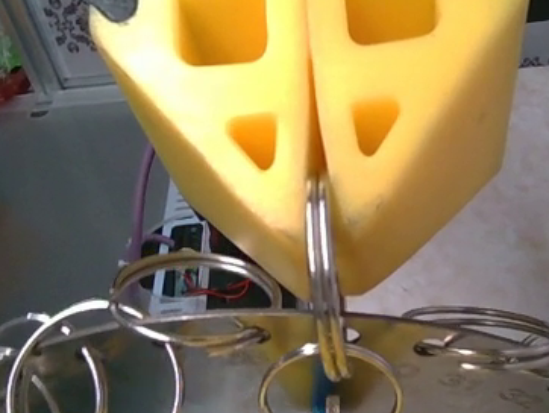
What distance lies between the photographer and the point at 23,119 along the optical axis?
27.94 inches

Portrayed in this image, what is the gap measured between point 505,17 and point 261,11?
28mm

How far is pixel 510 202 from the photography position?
524mm

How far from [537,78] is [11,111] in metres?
0.609

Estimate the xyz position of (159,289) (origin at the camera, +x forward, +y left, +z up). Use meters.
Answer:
(0.503, 0.094, -0.069)

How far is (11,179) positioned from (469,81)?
0.638 meters

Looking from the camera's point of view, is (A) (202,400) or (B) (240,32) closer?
(B) (240,32)

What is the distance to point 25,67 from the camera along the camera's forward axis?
73.2cm

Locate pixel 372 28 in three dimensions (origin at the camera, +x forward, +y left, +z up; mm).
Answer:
(72, -12, 21)

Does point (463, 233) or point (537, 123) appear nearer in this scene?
point (463, 233)

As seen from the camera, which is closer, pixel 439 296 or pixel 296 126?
pixel 296 126

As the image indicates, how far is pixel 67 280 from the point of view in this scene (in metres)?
0.520

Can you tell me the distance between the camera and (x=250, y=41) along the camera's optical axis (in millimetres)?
75

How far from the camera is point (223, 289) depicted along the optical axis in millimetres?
481

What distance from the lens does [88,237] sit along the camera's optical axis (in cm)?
55.5

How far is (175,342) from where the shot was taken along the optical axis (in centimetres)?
9.5
